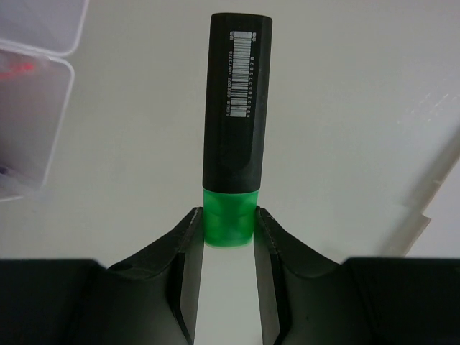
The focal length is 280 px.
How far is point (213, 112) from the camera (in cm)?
12.0
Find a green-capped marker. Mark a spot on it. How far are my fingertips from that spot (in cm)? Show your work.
Where the fingertips would meet: at (227, 211), depth ≈ 14.9 cm
Green-capped marker: at (240, 37), depth ≈ 11.0 cm
Forward = object depth - fingertip depth = 11.0 - 14.9 = -3.9 cm
Right of the fingertips ≈ 0.5 cm
Down from the fingertips ≈ -7.3 cm
Total distance = sqrt(forward^2 + right^2 + down^2) = sqrt((-3.9)^2 + 0.5^2 + (-7.3)^2) = 8.3 cm
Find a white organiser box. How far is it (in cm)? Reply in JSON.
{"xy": [40, 30], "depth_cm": 15.6}
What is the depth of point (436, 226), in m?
0.30
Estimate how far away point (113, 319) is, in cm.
4.0
